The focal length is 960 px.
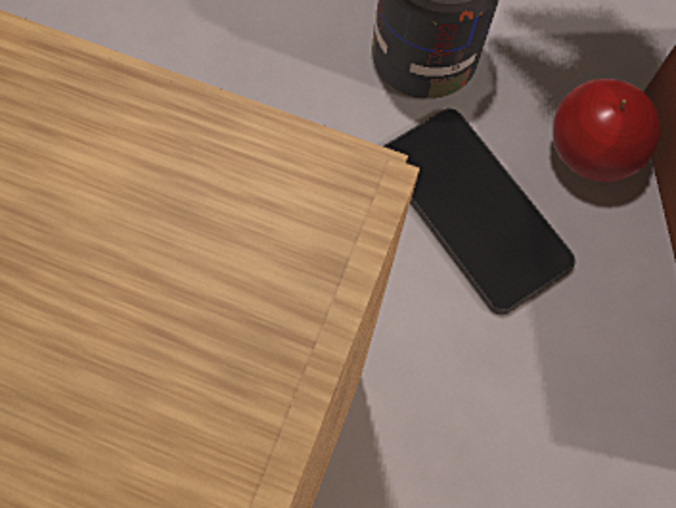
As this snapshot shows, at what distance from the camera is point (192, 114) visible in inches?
14.37

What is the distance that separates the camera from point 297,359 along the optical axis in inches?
13.20

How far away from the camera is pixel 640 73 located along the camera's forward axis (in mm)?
791

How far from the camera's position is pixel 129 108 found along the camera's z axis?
1.197 feet

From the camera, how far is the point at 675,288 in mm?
730

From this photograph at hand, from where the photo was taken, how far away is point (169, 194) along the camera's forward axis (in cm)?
35.4
